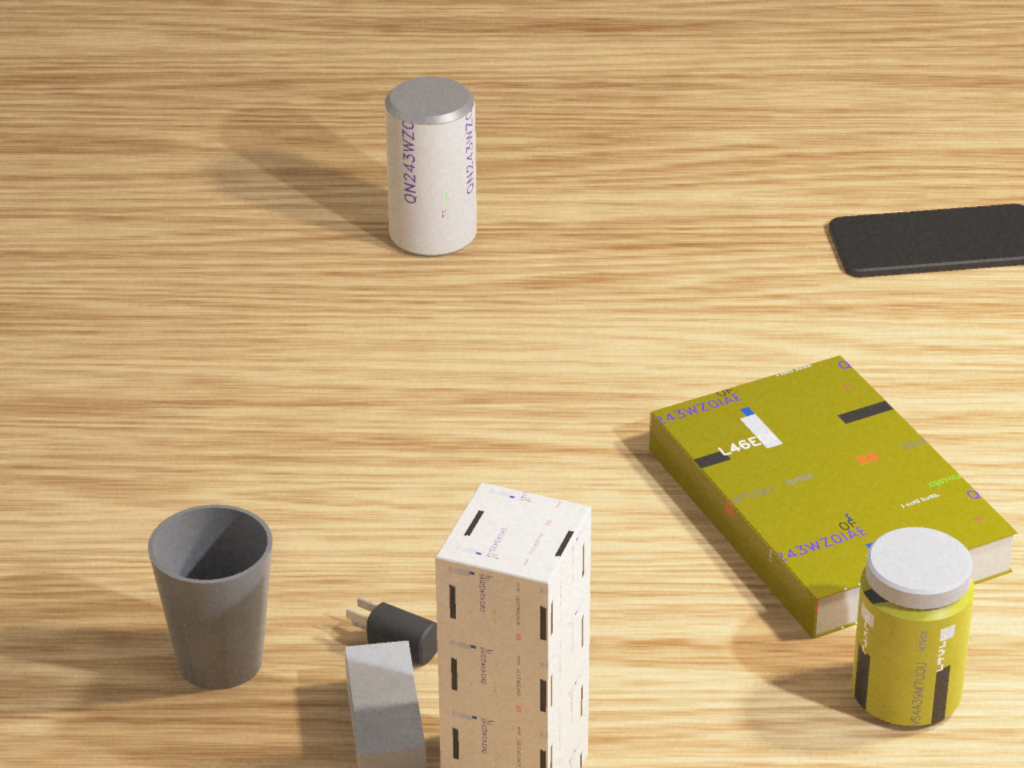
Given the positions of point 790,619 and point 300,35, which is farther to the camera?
point 300,35

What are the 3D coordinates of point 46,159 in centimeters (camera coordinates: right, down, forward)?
(-36.7, -17.7, 229.1)

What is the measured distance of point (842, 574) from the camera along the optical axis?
5.974 ft

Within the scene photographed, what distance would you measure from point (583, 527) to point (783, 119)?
0.79m

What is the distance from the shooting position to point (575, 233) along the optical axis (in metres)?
2.20

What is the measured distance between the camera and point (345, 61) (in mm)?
2414

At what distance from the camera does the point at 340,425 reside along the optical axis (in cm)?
200.5

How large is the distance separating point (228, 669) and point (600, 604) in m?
0.24

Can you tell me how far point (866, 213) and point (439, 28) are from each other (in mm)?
443

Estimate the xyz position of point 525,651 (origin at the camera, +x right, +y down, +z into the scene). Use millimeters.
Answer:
(7, 148, 1606)

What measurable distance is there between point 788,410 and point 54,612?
50.8 cm

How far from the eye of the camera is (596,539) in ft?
6.24

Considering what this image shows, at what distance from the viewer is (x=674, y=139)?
7.579ft

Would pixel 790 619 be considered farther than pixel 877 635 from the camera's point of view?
Yes

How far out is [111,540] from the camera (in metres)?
1.90

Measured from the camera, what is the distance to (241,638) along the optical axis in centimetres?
176.2

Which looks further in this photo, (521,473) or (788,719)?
(521,473)
